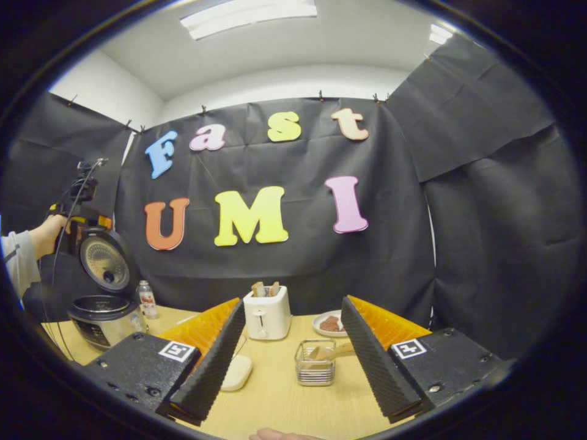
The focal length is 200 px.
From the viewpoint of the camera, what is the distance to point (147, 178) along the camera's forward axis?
99.2cm

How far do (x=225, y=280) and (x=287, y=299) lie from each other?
15.15 inches

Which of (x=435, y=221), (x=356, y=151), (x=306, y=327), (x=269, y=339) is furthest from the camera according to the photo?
(x=356, y=151)

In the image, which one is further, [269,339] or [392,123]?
[392,123]

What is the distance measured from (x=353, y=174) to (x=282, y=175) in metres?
0.369

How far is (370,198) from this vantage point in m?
0.919

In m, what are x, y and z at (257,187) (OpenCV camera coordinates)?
(-0.186, -0.191, 1.006)

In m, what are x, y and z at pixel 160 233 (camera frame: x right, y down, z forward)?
(-0.733, 0.082, 0.909)

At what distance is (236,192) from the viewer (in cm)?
99.9

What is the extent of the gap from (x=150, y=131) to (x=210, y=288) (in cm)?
140.0

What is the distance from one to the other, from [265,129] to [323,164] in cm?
45.5

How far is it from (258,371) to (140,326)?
0.373m

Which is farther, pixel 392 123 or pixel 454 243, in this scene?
pixel 392 123

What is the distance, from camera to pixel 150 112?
1.499 meters

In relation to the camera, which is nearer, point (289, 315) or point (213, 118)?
point (289, 315)

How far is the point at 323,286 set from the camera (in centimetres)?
85.6

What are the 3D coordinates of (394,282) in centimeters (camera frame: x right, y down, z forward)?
(48.7, 33.5, 81.8)

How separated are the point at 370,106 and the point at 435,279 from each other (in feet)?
4.216

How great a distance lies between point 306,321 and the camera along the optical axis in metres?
0.658

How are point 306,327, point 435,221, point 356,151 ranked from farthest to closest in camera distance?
point 356,151 → point 435,221 → point 306,327

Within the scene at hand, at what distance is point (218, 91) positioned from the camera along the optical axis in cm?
150.5

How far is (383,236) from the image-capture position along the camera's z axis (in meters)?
0.876

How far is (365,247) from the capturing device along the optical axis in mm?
875
